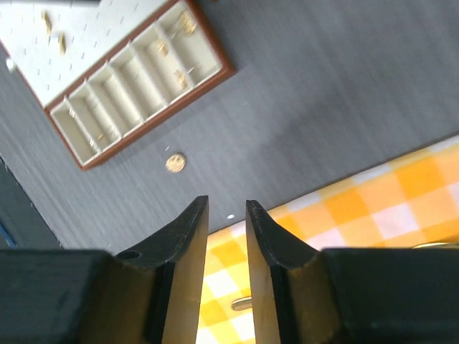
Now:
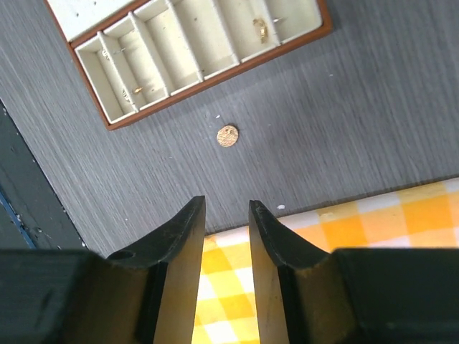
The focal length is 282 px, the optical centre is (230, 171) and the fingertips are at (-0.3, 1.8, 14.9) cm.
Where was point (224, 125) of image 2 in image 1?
[172, 154]
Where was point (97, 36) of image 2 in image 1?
[64, 101]
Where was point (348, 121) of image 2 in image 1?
[267, 138]
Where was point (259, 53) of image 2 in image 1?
[182, 95]
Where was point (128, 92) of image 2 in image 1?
[92, 139]
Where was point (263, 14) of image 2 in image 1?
[180, 68]
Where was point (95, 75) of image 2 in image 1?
[68, 130]
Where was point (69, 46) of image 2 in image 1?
[45, 111]
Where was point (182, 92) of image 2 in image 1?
[133, 132]
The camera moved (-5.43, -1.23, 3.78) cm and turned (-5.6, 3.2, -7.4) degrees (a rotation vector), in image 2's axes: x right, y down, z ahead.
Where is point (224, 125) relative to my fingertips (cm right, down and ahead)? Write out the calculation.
In image 1: (172, 154)
Lens distortion: small
Corrected for the turn = (172, 154) rotated by (5.6, -3.2, 7.4) degrees = (159, 117)
Shift in x = 159 - 224 = -65 px
Pixels from centre = 159 - 230 = -71 px
Depth = (focal length * move right - pixels from centre * move ahead) / shift = (282 * (-5.43) - (-71) * 3.78) / (-65) = (-1531.26 - (-268.38)) / (-65) = -1262.88 / (-65) = 19.4 cm
Right of the camera = (x - centre x) * depth / focal length = (224 - 230) * 19.4 / 282 = -0.4 cm
Down from the camera = (y - centre y) * depth / focal length = (125 - 171) * 19.4 / 282 = -3.2 cm
From the fingertips = (right, down, depth) - fingertips = (-0.4, -3.2, 19.4) - (-0.3, 1.8, 14.9) = (-0.1, -5.0, 4.5) cm
Would closing now pinch that exact spot? no
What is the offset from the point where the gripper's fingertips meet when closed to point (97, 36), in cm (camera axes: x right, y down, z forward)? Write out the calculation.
In image 1: (64, 101)
Lens distortion: small
Corrected for the turn = (64, 101) rotated by (5.6, -3.2, 7.4) degrees = (49, 44)
Shift in x = 49 - 97 = -48 px
Pixels from centre = 49 - 230 = -181 px
Depth = (focal length * move right - pixels from centre * move ahead) / shift = (282 * (-5.43) - (-181) * 3.78) / (-48) = (-1531.26 - (-684.18)) / (-48) = -847.08 / (-48) = 17.6 cm
Right of the camera = (x - centre x) * depth / focal length = (97 - 230) * 17.6 / 282 = -8.3 cm
Down from the camera = (y - centre y) * depth / focal length = (36 - 171) * 17.6 / 282 = -8.4 cm
From the fingertips = (right, down, depth) - fingertips = (-8.3, -8.4, 17.6) - (-0.3, 1.8, 14.9) = (-8.0, -10.2, 2.7) cm
Would closing now pinch that exact spot? no
